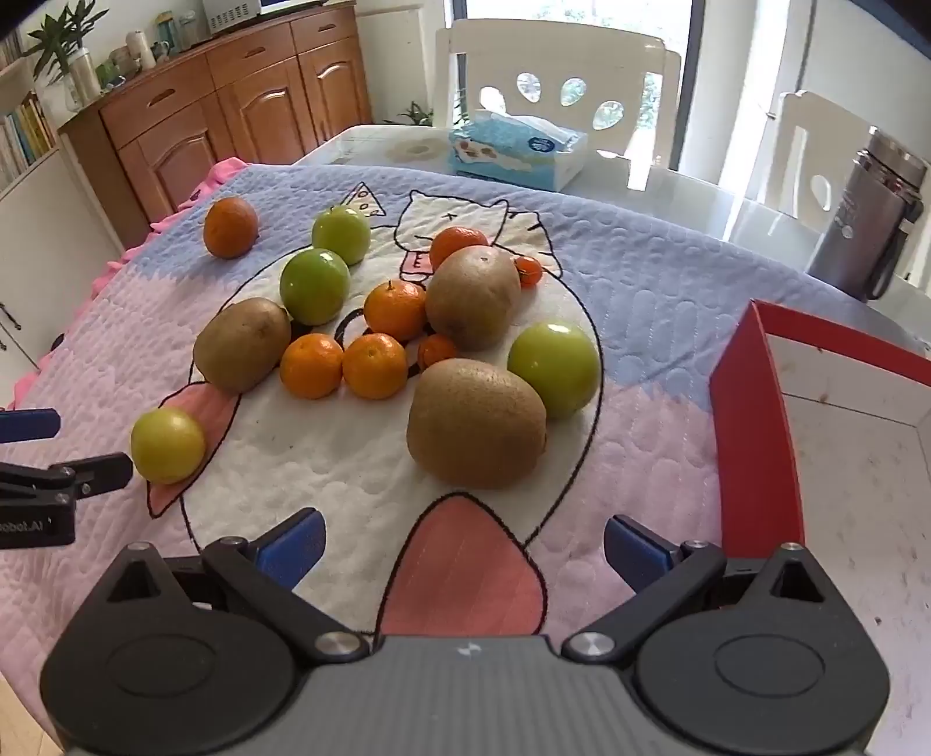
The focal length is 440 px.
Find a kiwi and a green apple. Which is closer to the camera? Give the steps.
Kiwi: pixel (478, 422), depth ≈ 18.2 cm
Green apple: pixel (553, 370), depth ≈ 20.4 cm
Compare the depths: 18.2 < 20.4
Answer: kiwi
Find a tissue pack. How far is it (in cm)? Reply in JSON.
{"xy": [515, 152], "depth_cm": 38.2}
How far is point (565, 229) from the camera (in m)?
0.32
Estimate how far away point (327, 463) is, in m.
0.22
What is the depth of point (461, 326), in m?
0.24
